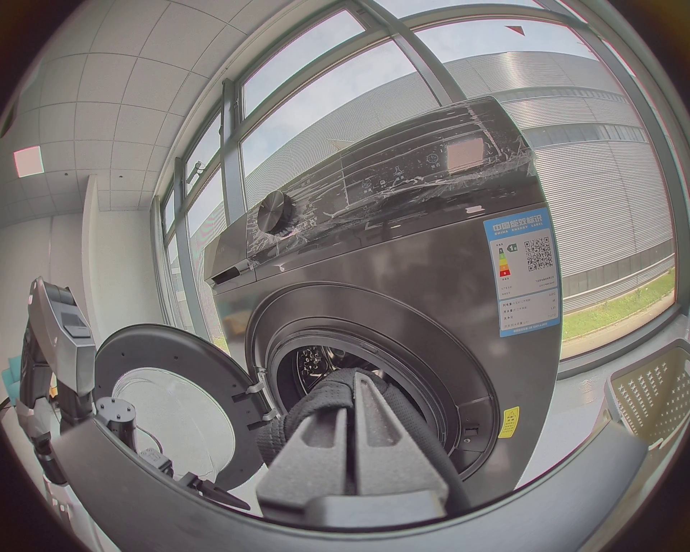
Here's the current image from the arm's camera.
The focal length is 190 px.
Does the surface at <298, 381> fall at a range of less than 75 centimetres from the camera? Answer yes or no. Answer: yes
Does the surface at <402, 292> fall at a range of less than 7 centimetres from the camera? Answer yes or no. Answer: no
Does the surface at <462, 380> fall at a range of less than 30 centimetres from the camera? Answer yes or no. Answer: yes
Does the surface at <488, 163> fall at a range of less than 8 centimetres from the camera? Answer yes or no. Answer: no
Does the surface at <400, 290> fall at a range of less than 40 centimetres from the camera? Answer yes or no. Answer: yes
Does the surface at <402, 129> fall at a range of less than 30 centimetres from the camera? Answer yes or no. Answer: yes
How much is the distance from the surface at <272, 334> to the surface at <402, 129>? Tell me briefly. Answer: approx 34.1 centimetres
